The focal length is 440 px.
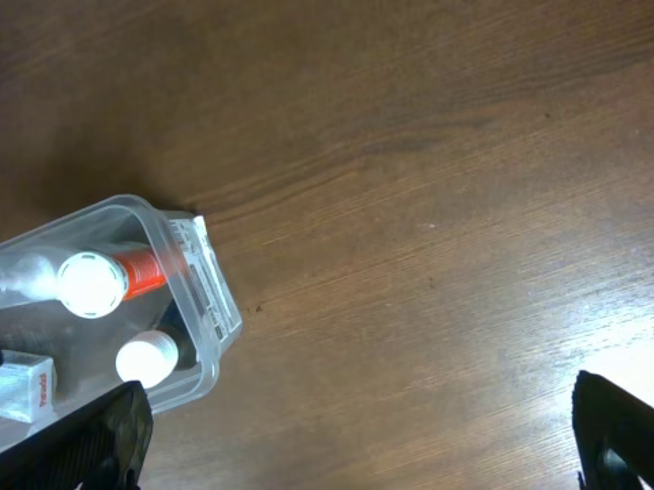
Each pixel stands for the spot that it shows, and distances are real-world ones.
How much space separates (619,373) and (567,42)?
257mm

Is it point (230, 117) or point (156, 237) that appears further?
point (230, 117)

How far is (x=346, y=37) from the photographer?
1.100 feet

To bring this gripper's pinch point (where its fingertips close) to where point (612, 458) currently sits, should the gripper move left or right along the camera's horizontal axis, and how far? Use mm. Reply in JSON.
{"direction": "right", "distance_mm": 50}

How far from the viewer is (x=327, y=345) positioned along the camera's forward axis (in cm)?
36.3

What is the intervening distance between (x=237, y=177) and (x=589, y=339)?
1.003 feet

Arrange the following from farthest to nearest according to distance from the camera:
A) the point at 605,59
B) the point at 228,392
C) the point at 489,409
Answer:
the point at 228,392, the point at 489,409, the point at 605,59

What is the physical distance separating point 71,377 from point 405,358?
11.45 inches

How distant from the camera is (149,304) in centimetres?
37.7

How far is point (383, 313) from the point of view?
0.355m

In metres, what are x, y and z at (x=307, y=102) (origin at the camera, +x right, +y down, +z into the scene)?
(-0.015, -0.111, 0.344)

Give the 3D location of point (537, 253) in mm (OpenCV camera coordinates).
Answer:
(163, 7, 335)

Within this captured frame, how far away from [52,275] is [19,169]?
0.183 metres

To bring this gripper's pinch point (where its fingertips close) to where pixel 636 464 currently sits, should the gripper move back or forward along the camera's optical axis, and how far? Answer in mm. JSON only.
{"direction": "back", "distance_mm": 22}

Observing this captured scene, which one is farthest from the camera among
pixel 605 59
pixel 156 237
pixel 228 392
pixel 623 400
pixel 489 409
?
pixel 228 392

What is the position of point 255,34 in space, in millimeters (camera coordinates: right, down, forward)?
(-55, -163, 343)

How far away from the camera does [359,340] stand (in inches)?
14.15

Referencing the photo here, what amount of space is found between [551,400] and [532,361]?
3.7 centimetres

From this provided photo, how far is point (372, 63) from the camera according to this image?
1.098 ft

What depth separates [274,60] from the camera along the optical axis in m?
0.344

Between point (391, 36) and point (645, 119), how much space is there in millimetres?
198

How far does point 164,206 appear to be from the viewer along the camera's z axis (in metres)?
0.366

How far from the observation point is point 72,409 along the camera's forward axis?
1.302 ft

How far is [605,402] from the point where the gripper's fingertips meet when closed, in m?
0.052

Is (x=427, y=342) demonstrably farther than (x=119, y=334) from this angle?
No

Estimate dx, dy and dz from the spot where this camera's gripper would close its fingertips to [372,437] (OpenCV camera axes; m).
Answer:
(0.035, 0.127, 0.273)

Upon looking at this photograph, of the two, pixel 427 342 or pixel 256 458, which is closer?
pixel 427 342
